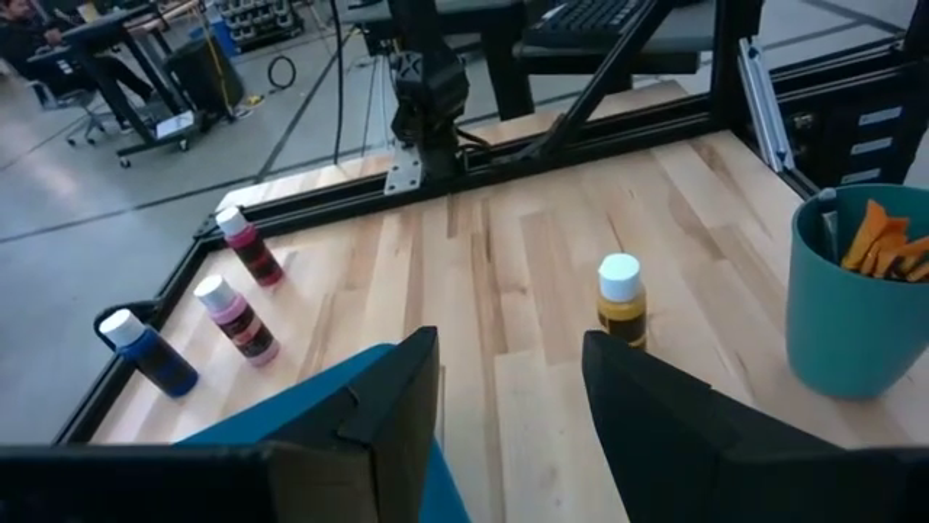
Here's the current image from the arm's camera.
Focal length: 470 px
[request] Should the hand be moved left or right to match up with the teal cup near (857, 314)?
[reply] Right
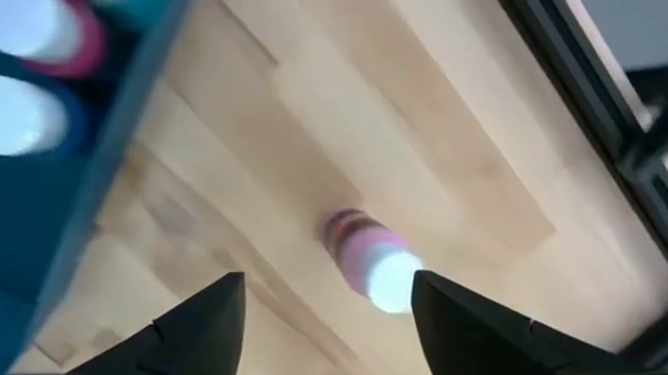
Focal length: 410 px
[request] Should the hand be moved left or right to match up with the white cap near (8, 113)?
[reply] Left
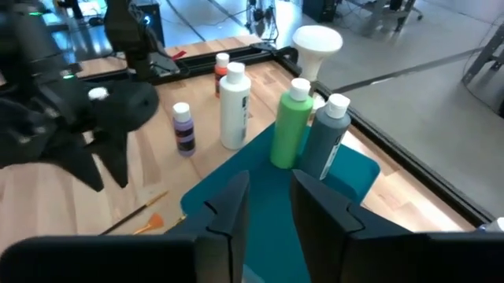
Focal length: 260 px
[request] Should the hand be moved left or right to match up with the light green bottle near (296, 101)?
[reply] Right
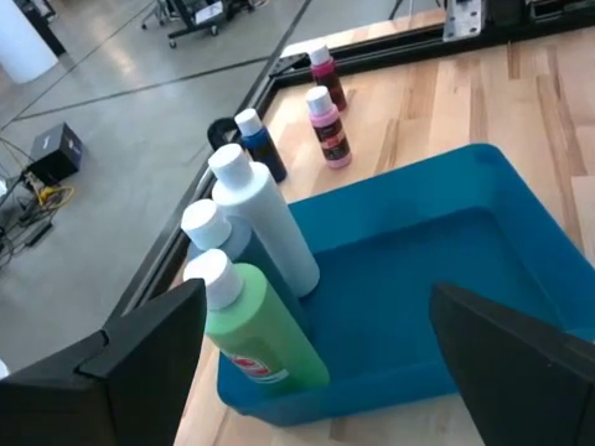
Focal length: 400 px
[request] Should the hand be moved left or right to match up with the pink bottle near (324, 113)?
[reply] Right
